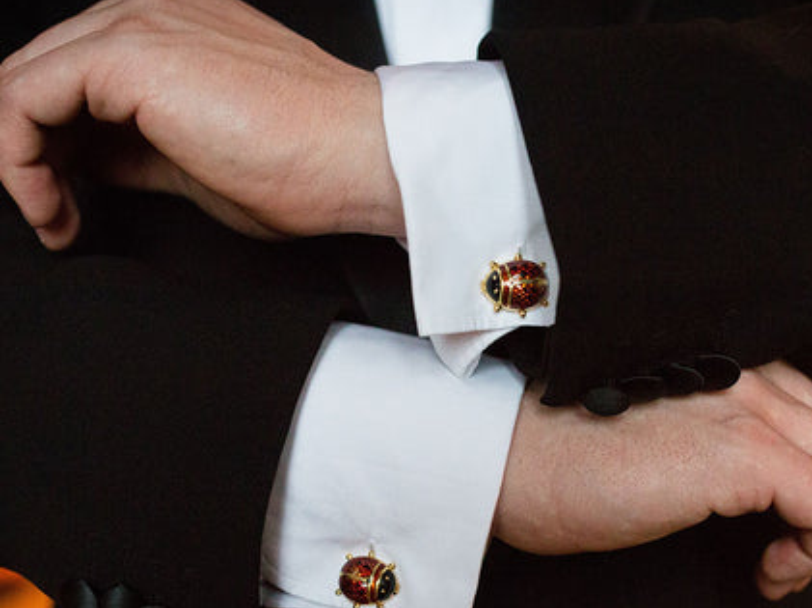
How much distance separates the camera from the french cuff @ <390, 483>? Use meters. 0.413 meters
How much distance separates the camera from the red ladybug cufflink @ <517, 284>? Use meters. 0.392 meters
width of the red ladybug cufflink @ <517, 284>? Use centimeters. 1.8 centimeters
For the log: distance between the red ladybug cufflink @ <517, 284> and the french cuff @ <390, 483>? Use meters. 0.076 meters
